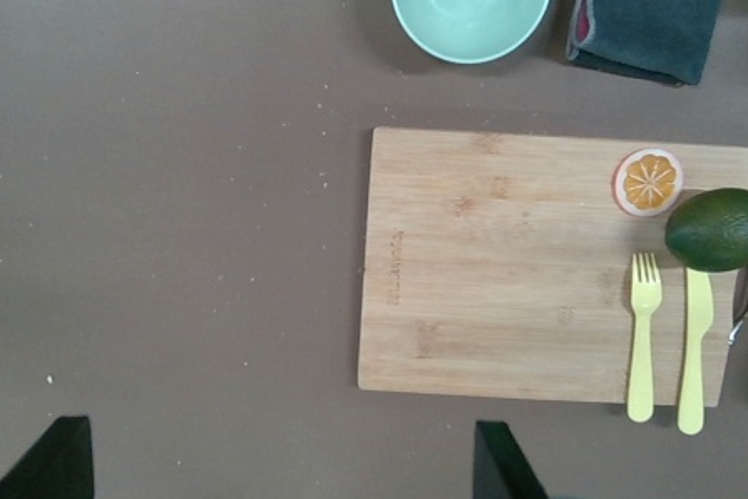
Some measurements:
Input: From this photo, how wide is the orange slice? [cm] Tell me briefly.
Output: 6 cm
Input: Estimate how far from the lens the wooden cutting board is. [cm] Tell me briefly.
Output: Roughly 56 cm from the viewpoint.
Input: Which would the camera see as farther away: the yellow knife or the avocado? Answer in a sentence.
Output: The yellow knife is the more distant one.
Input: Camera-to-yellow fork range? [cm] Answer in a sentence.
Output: The depth is 57 cm.
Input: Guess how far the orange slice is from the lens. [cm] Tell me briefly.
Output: About 54 cm.
